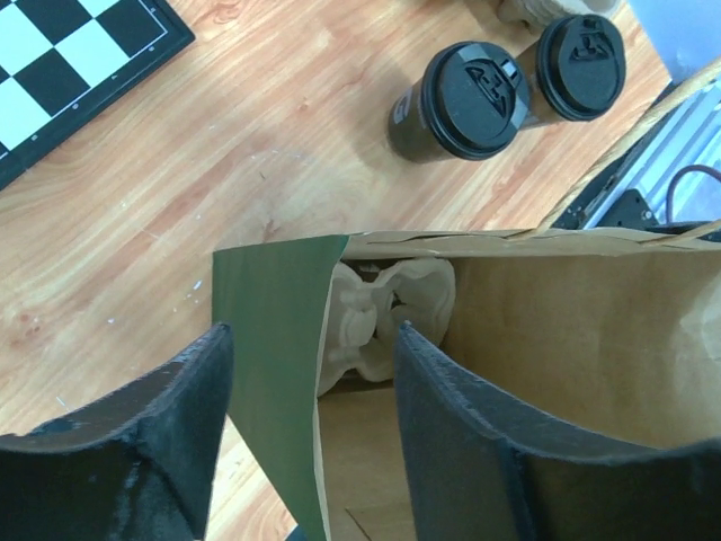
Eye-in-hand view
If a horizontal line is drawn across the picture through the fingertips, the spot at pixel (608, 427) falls below it.
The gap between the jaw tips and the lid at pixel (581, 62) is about 15.4 in.
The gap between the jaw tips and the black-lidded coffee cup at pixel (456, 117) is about 10.5 in.
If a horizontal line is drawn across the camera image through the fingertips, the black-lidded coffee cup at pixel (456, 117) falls above it.
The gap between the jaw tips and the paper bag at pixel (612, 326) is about 9.0 in.
